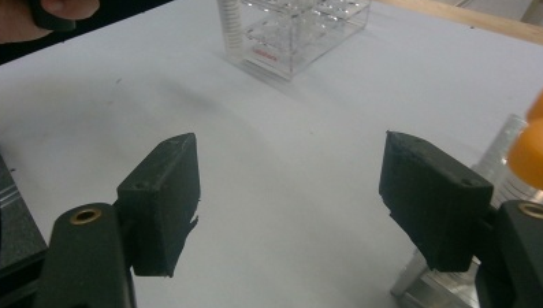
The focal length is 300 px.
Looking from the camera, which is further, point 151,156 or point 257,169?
point 257,169

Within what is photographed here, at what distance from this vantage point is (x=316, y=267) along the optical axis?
0.624ft

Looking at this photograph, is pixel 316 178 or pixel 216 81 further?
pixel 216 81

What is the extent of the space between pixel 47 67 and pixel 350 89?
0.373 meters

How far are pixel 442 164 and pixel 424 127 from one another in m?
0.210

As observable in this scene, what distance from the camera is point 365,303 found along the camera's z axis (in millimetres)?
175

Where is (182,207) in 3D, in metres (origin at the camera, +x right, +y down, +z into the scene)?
(-0.025, 0.015, 0.084)

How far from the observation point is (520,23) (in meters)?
0.420

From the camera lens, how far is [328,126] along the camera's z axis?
0.275 metres

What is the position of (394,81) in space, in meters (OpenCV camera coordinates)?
(0.129, -0.076, 0.313)

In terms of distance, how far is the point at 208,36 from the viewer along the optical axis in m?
0.403

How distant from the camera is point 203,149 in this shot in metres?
0.264

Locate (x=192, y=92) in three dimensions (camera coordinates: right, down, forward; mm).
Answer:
(-85, -66, 320)

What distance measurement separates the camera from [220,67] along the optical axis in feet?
1.145

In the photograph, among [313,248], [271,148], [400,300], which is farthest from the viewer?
[271,148]

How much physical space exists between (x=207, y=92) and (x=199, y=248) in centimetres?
17.6

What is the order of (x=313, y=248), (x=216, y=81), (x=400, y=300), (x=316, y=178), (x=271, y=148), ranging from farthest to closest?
1. (x=216, y=81)
2. (x=271, y=148)
3. (x=316, y=178)
4. (x=313, y=248)
5. (x=400, y=300)

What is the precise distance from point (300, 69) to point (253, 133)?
4.03 inches

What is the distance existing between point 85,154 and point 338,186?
226 mm

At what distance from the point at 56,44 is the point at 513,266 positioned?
52.5 centimetres

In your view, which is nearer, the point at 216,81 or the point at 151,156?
the point at 151,156

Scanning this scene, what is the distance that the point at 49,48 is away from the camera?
0.403 metres

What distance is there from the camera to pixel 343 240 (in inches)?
7.92
